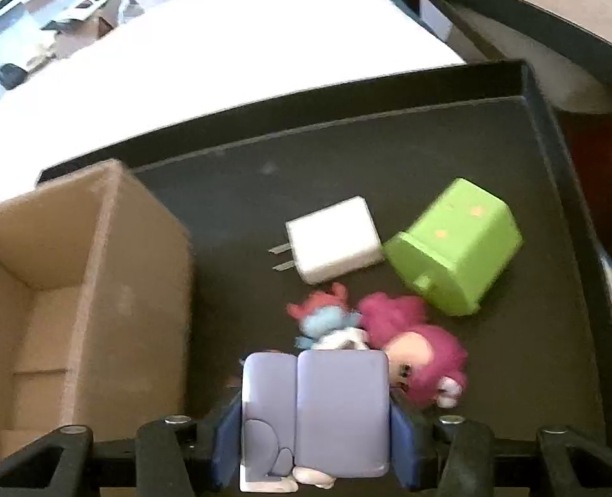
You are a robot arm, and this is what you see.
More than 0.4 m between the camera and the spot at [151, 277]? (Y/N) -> N
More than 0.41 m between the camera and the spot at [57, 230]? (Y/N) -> N
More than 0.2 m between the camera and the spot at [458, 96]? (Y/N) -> Y
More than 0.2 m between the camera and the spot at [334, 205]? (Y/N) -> Y
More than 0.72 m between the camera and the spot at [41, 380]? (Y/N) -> N
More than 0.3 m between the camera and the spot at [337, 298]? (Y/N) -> N
